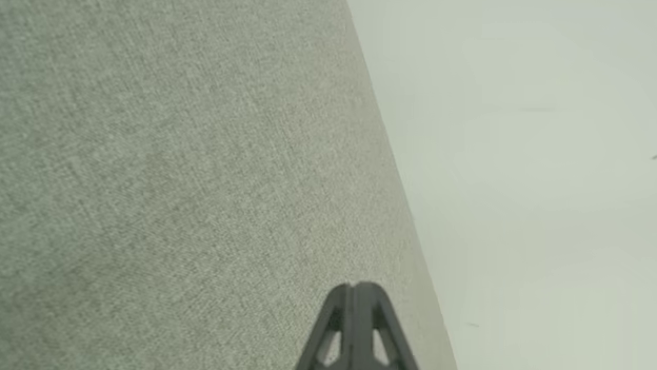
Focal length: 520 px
is the spot at pixel (10, 327) more distant from the lens than the spot at pixel (482, 254)
Options: Yes | No
No
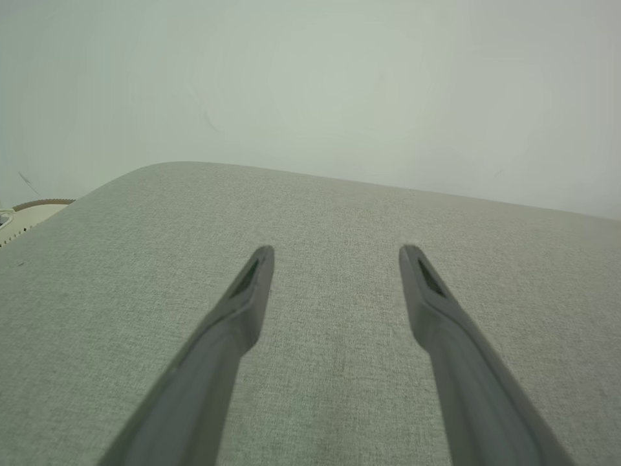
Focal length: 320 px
is the spot at pixel (119, 188) more distant from the lens than the spot at pixel (163, 404)
Options: Yes | No
Yes
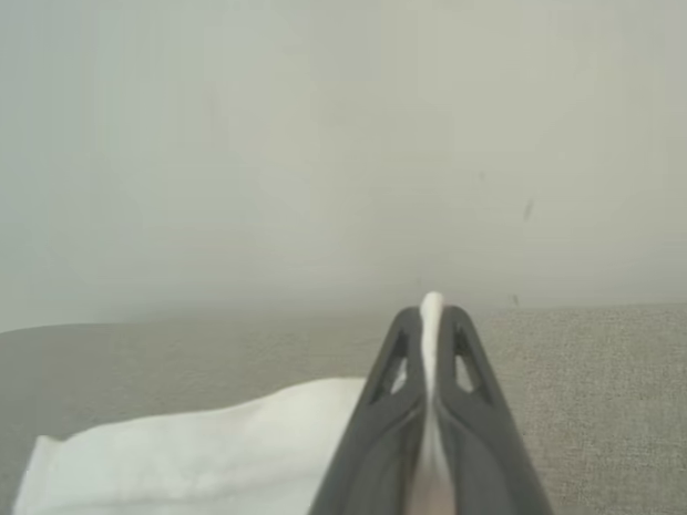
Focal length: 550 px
is the spot at pixel (352, 135) more distant from the lens than the spot at pixel (295, 350)
Options: No | Yes
Yes
